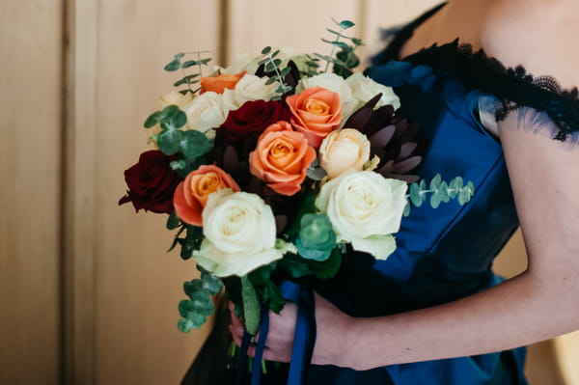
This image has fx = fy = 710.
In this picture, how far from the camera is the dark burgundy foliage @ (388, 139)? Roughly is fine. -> The distance between the camera and the dark burgundy foliage @ (388, 139) comes out to 0.67 metres.
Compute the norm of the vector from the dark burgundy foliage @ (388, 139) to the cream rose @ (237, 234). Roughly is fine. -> The estimated distance from the cream rose @ (237, 234) to the dark burgundy foliage @ (388, 139) is 0.18 metres.
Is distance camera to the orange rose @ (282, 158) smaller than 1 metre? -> yes
